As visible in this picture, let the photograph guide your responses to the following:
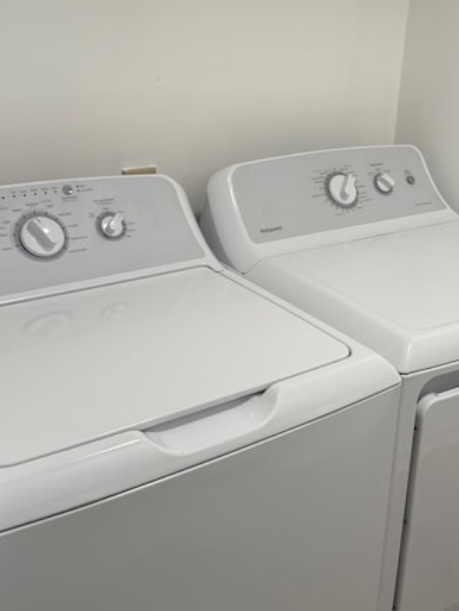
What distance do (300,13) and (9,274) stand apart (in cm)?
85

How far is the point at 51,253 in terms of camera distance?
141 cm

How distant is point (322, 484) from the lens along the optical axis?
1.17 metres

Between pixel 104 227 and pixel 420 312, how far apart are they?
1.84ft

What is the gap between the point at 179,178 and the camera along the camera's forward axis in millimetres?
1744

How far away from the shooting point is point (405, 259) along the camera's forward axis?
62.6 inches

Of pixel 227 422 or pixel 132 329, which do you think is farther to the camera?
pixel 132 329

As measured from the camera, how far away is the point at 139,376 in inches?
44.9

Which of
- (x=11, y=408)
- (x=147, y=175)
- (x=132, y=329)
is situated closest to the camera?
(x=11, y=408)

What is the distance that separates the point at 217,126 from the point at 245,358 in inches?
28.1

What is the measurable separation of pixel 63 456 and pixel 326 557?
46cm

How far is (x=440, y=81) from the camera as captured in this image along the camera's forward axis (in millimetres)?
1858

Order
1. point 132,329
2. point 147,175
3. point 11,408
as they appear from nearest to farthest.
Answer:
1. point 11,408
2. point 132,329
3. point 147,175

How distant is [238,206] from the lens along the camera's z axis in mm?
1620

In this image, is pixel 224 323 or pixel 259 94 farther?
pixel 259 94

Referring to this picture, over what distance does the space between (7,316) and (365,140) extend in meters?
1.03

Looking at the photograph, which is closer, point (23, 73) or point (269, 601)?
point (269, 601)

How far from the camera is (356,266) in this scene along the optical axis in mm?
1543

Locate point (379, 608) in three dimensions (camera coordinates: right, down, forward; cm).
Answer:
(25, 49, 138)

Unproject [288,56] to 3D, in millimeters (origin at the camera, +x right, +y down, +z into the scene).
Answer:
(129, -542, 1785)

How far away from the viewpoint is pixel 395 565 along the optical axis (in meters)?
1.37

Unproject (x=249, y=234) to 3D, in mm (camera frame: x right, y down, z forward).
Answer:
(40, -138, 1604)

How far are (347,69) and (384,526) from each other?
3.46 feet
